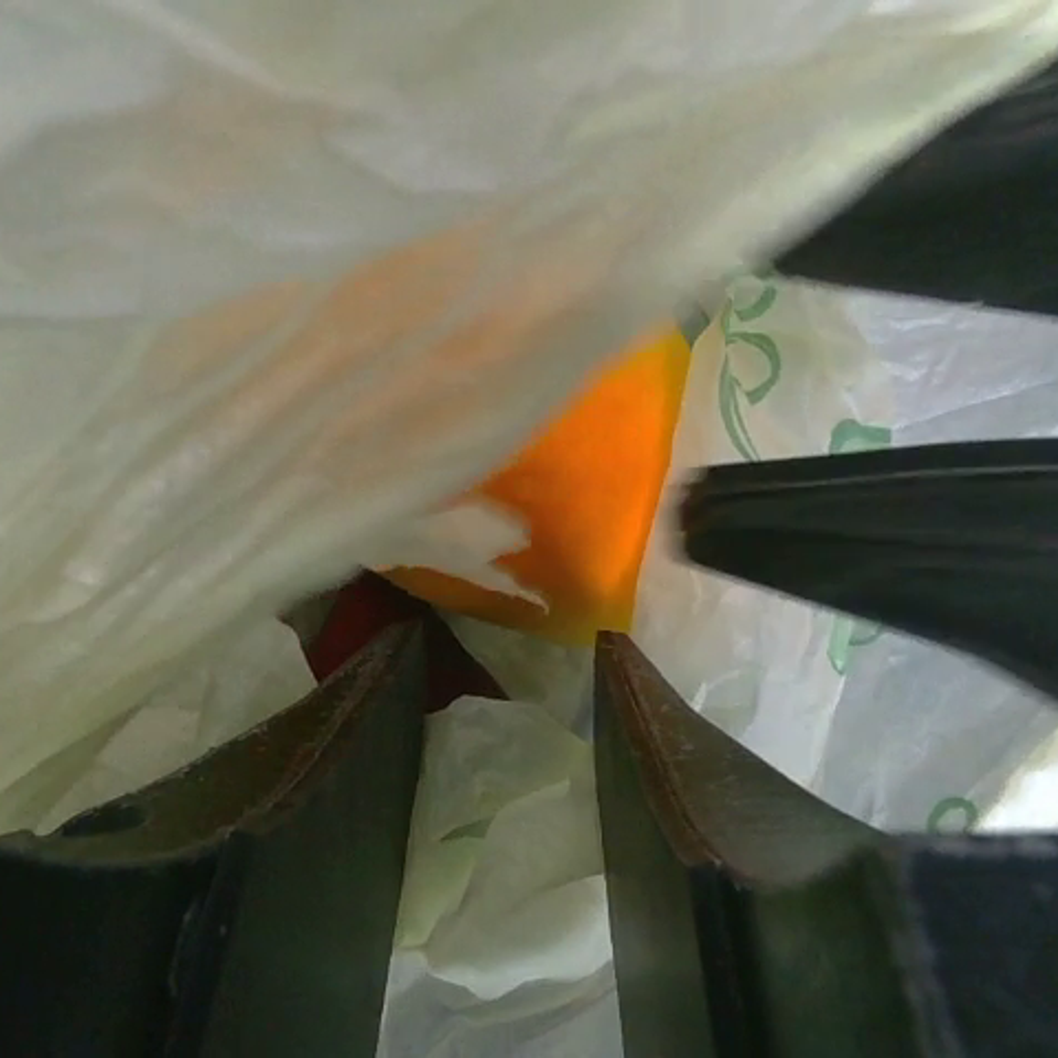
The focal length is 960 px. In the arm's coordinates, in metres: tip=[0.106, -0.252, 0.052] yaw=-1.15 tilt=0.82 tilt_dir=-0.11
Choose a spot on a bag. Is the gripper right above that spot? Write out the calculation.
Bag: pixel (56, 331)
Where the gripper would land: (488, 634)
Error right in the image ≈ -0.059 m
Error up in the image ≈ 0.047 m
Image right, in the arm's axes = (cos(yaw), sin(yaw)) = (cos(-1.15), sin(-1.15)) = (0.408, -0.913)
Image up, in the arm's axes = (-sin(yaw), cos(yaw)) = (0.913, 0.408)
Move = error right × image right + error up × image up = -0.059 × (0.408, -0.913) + 0.047 × (0.913, 0.408) = (0.019, 0.073) m
Target = tip + move = (0.106, -0.252) + (0.019, 0.073) = (0.125, -0.179) m
Length of the move = √(0.019² + 0.073²) = 0.075 m
Lined up (within 0.02 m)? 0.075 ≥ 0.02, so no
